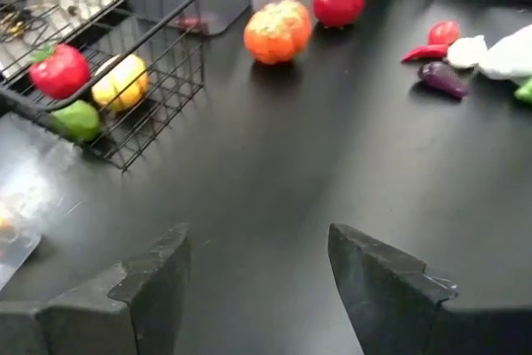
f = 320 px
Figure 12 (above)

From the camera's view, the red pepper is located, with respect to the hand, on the right.
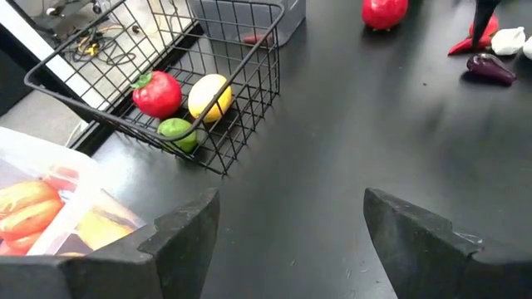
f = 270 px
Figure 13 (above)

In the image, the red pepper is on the right.
